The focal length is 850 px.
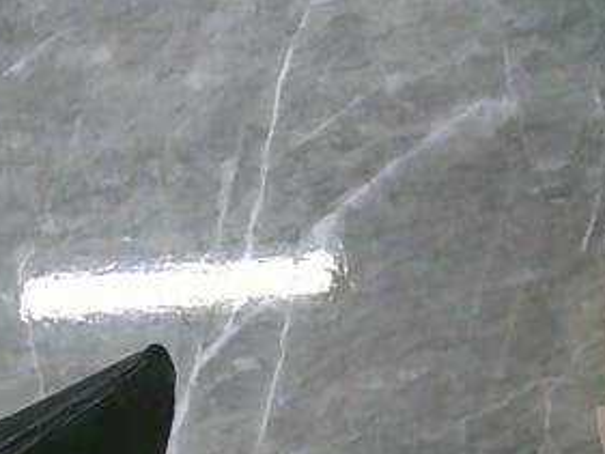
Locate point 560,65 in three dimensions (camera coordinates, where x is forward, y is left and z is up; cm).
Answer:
(32.9, -10.3, 6.5)

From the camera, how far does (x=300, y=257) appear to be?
32.2cm

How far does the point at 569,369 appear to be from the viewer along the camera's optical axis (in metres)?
0.307

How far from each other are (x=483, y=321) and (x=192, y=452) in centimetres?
11.7

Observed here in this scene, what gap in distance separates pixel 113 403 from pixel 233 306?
7.60 inches

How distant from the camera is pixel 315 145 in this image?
330 millimetres

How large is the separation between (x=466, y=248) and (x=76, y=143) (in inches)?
5.99

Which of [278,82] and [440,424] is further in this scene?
[278,82]

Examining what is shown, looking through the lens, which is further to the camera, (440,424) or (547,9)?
(547,9)

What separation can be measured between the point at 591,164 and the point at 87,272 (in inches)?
7.71

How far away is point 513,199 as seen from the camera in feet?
1.051

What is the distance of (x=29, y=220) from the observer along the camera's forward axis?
332 millimetres

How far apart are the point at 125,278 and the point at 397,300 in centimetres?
10.1

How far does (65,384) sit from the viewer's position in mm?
321

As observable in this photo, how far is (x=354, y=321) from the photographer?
317 millimetres

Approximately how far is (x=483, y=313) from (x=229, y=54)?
0.140m

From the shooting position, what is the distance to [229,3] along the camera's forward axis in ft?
1.123

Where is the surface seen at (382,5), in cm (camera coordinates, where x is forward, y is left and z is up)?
(33.8, -3.2, 8.8)

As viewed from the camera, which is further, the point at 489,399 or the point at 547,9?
the point at 547,9

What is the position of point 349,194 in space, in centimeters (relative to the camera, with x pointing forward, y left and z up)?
(32.5, -1.9, 1.2)

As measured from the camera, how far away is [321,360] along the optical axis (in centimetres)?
31.5
